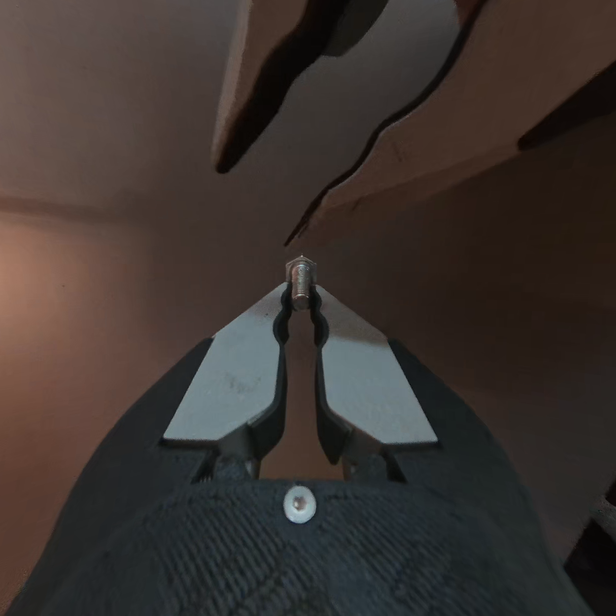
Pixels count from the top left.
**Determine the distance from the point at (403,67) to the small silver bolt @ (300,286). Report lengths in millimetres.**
It's about 129 mm.

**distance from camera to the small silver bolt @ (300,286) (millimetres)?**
Looks like 123 mm.

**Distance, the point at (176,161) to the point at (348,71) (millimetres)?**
Looks like 106 mm.

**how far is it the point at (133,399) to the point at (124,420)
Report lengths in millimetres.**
That's roughly 145 mm.

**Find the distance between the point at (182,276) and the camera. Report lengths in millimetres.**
Roughly 170 mm.

